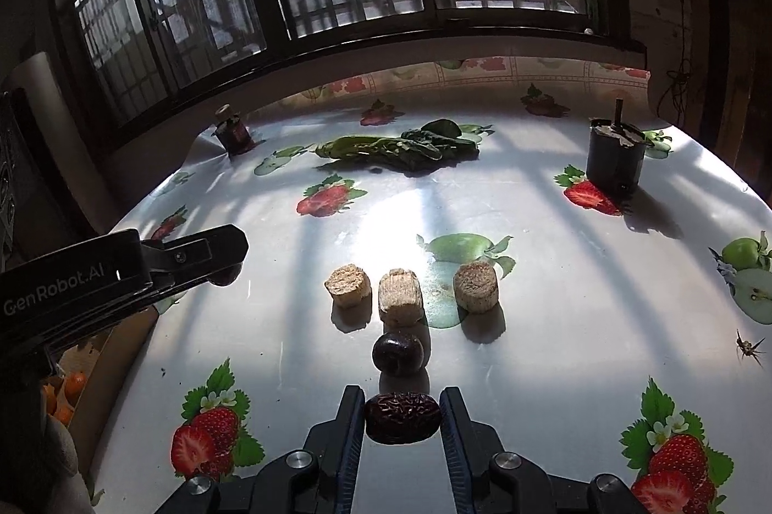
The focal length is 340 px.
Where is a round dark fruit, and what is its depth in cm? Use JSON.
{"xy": [398, 353], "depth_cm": 17.0}
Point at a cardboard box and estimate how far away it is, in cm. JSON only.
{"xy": [111, 366], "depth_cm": 20.0}
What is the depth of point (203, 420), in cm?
18.1
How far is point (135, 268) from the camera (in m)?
0.08
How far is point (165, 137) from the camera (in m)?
1.18
